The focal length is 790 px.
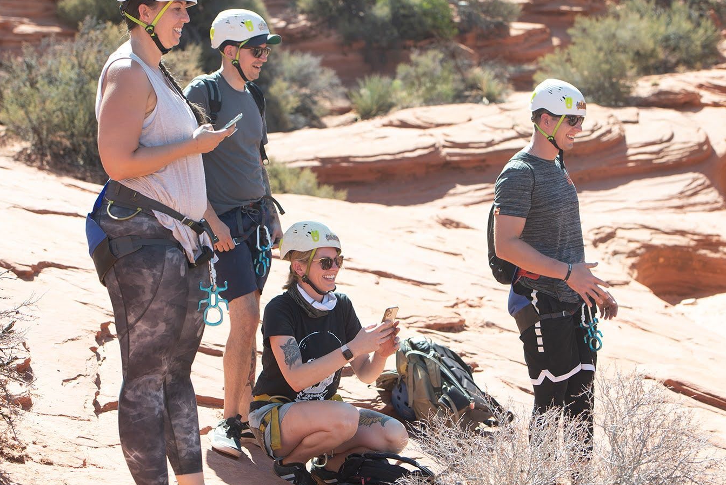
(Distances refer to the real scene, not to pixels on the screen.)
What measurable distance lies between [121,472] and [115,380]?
3.23ft

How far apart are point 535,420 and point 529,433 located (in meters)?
0.06

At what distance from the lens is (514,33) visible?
73.3 ft

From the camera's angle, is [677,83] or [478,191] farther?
[677,83]

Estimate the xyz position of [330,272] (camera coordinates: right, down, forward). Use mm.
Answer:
(-152, 141, 3715)

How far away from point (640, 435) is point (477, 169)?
9679 mm

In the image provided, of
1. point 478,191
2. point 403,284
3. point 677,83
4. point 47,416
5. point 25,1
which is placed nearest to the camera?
point 47,416

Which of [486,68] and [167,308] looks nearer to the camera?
[167,308]

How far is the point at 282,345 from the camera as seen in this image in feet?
11.8

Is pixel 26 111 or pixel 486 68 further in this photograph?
pixel 486 68

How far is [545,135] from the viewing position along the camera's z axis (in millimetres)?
3630

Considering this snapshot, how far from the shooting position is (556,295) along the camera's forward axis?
143 inches

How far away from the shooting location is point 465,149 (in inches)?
498

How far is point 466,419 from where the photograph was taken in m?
4.40

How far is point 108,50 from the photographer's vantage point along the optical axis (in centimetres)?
1147

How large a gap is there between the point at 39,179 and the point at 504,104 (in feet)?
29.0

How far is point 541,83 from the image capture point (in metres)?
3.64

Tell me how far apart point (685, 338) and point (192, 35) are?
46.8 feet

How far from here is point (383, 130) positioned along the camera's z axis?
44.1ft

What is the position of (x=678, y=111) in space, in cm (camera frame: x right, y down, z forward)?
(587, -243, 1459)

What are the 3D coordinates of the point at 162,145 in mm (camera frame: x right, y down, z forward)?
(-682, -328, 2684)

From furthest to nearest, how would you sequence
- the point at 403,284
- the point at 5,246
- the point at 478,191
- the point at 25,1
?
the point at 25,1
the point at 478,191
the point at 403,284
the point at 5,246

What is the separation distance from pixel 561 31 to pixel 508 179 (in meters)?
21.4
